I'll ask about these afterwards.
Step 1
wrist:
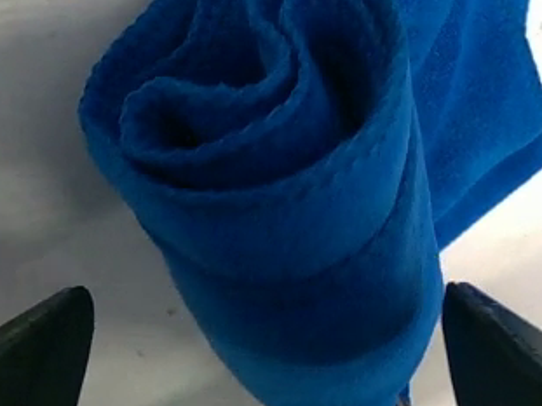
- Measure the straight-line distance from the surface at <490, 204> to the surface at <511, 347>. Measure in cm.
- Best guess: 15.4 cm.
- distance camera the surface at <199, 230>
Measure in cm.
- Depth: 12.3 cm.
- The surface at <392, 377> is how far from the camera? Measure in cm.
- Approximately 16.7 cm.
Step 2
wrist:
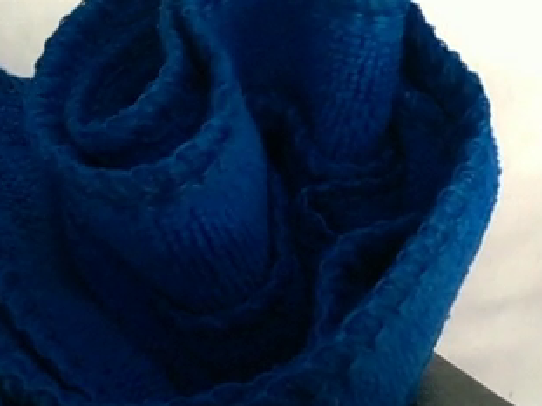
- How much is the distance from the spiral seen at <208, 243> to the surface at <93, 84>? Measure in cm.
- It's about 2.5 cm.
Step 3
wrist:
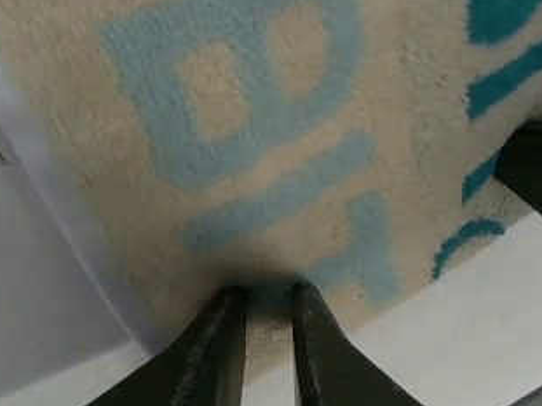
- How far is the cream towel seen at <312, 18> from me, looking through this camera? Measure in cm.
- About 11.8 cm from the camera.
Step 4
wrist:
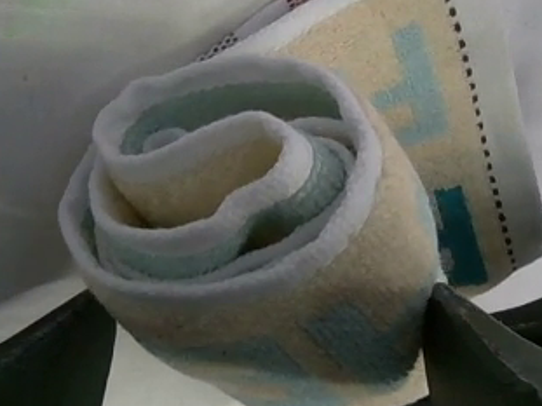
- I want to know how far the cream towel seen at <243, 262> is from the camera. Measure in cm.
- Its depth is about 11.2 cm.
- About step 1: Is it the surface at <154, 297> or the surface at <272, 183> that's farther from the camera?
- The surface at <154, 297> is farther.
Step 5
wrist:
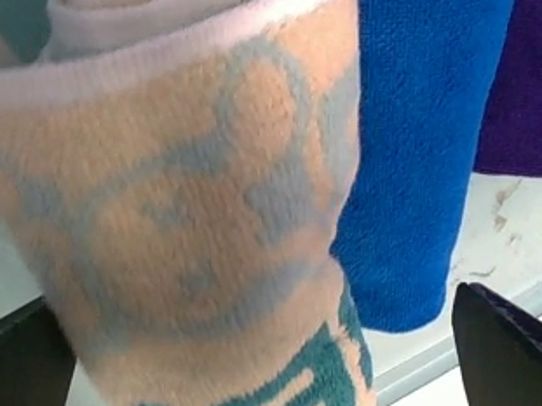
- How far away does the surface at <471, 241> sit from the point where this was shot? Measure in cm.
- 32.0 cm or so.
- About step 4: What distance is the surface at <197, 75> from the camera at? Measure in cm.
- Around 12.4 cm.
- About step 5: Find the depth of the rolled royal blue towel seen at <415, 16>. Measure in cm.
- 15.3 cm from the camera.
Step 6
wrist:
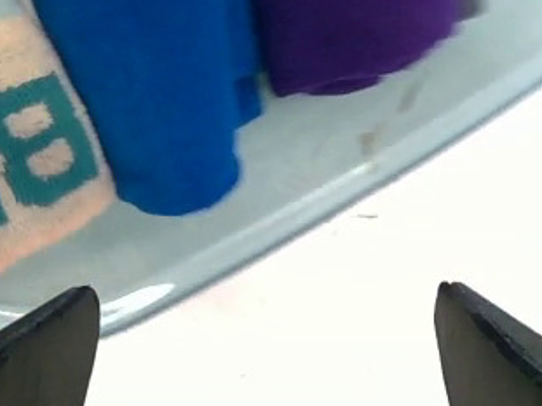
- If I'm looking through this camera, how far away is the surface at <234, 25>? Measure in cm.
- Approximately 28.8 cm.
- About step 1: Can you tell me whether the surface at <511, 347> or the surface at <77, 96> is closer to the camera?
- It's the surface at <511, 347>.
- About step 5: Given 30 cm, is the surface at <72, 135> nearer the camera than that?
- yep
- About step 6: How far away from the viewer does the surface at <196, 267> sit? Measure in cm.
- 34.1 cm, roughly.
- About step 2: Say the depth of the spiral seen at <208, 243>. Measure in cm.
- It's roughly 7.7 cm from the lens.
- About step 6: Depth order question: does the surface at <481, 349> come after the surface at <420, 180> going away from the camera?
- nope
